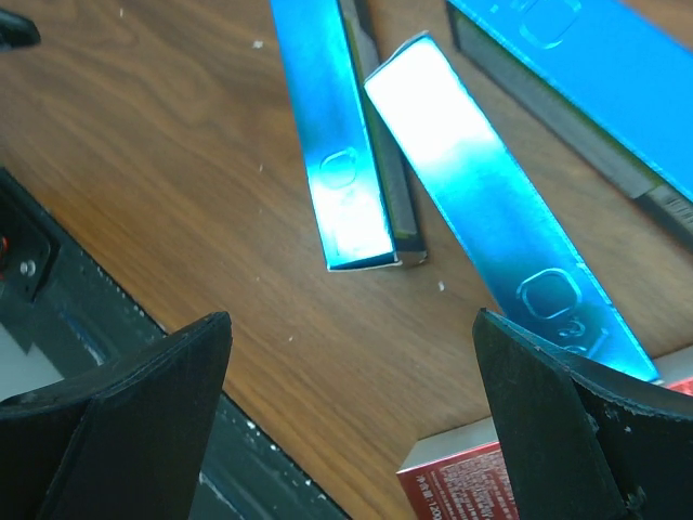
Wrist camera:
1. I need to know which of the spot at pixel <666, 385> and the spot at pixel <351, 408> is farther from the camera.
spot at pixel <351, 408>
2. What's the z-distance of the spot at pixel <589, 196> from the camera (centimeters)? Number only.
21.9
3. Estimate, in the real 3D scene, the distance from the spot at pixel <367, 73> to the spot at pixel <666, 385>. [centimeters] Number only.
20.4
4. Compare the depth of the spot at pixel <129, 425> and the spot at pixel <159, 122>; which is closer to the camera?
spot at pixel <129, 425>
